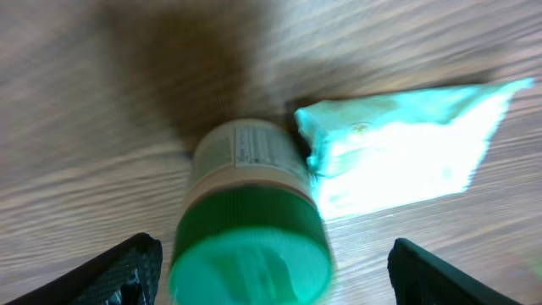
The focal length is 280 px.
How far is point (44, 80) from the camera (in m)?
0.137
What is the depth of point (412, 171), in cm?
16.7
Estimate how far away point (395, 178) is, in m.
0.165
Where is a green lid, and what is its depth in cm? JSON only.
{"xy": [252, 257], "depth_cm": 9.5}
